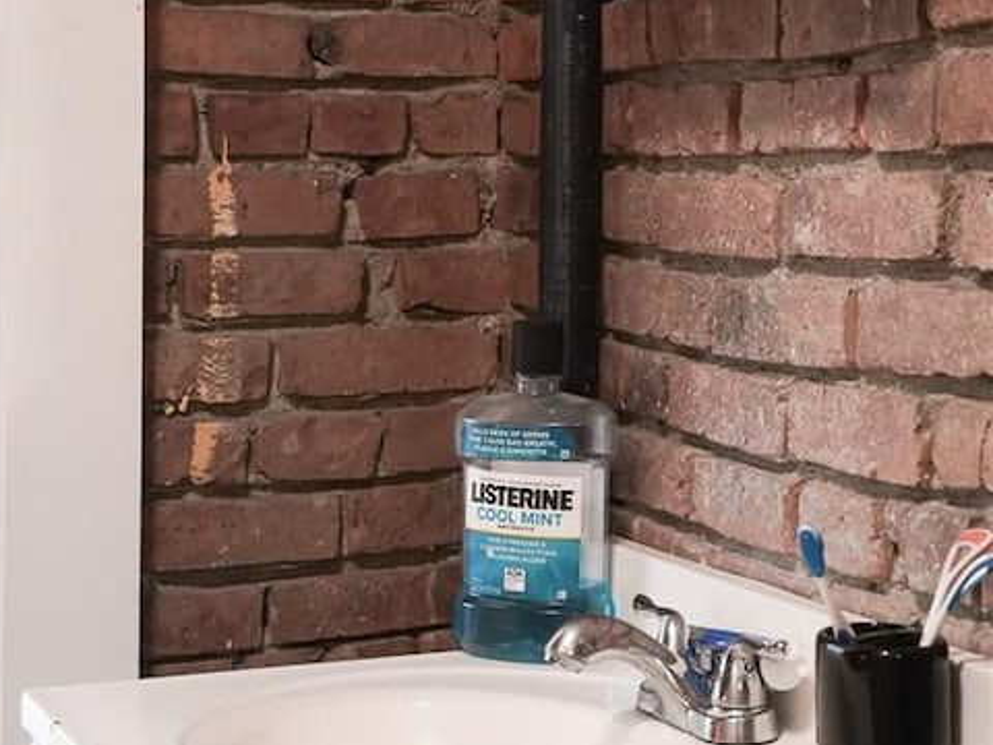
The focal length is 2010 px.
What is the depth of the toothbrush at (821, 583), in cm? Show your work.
Edge pixels: (803, 524), (840, 642)
Real size across the line of sight: about 8.1 cm
Size in the image = sqrt((840 - 803)^2 + (642 - 524)^2) = 124 px
Distance from the camera = focal length * real size / size in the image = 2010 * 8.1 / 124 = 131.3 cm
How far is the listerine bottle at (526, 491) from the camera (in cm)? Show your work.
Edge pixels: (537, 318), (533, 663)
Real size across the line of sight: about 29.3 cm
Size in the image = sqrt((537 - 533)^2 + (663 - 318)^2) = 345 px
Distance from the camera = focal length * real size / size in the image = 2010 * 29.3 / 345 = 170.7 cm
